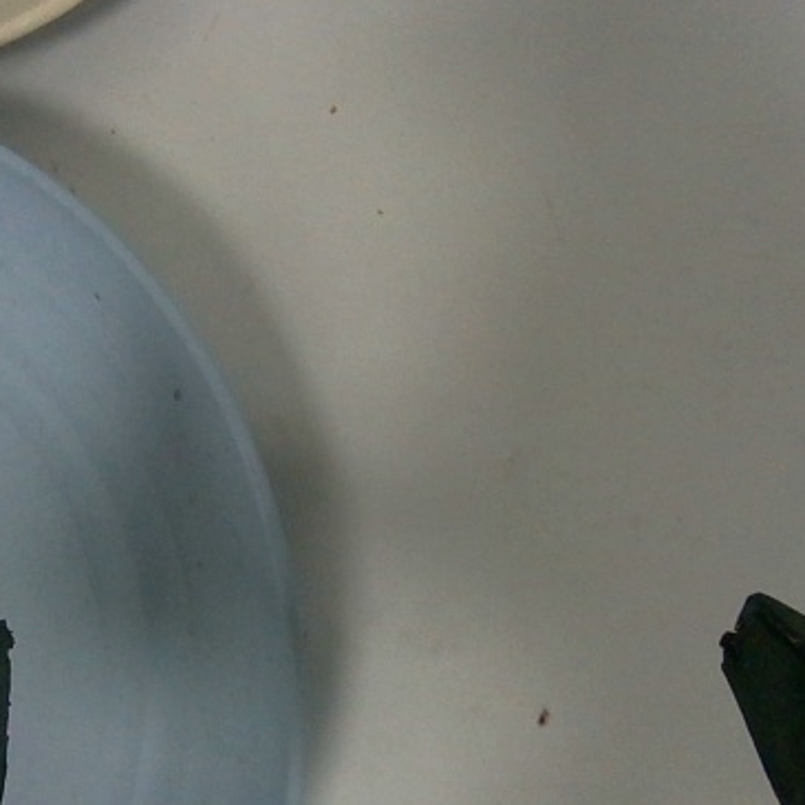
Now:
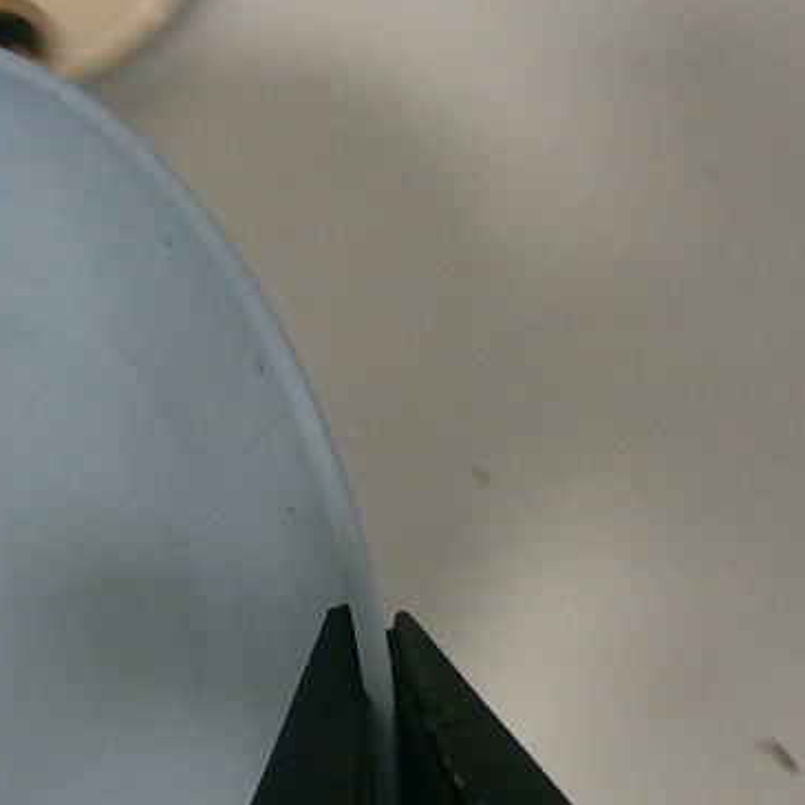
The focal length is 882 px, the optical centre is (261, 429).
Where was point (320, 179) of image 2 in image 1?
[368, 272]
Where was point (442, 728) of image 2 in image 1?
on the gripper
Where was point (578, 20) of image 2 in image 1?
[727, 92]
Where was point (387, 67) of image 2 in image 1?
[466, 123]
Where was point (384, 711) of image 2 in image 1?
on the gripper
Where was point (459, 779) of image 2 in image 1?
on the gripper
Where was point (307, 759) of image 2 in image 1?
on the gripper
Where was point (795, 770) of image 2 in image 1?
out of view
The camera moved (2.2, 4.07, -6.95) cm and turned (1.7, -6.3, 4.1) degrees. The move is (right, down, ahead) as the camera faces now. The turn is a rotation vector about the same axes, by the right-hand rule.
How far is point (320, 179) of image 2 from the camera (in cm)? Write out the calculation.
In image 1: (368, 272)
Lens distortion: small
Without the rotation = (368, 272) rotated by (-1.7, 6.3, -4.1) degrees = (456, 285)
Parallax in x = 456 - 320 = 136 px
Pixels from centre = 456 - 261 = 195 px
Depth = (focal length × move right - pixels from centre × move ahead) / parallax = (882 × 2.2 - 195 × (-6.95)) / 136 = (1940.4 - (-1355.25)) / 136 = 3295.65 / 136 = 24.2 cm
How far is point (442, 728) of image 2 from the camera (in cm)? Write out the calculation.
In image 1: it moves with the camera, so can't triangulate
Depth by eye ≈ 7.8 cm
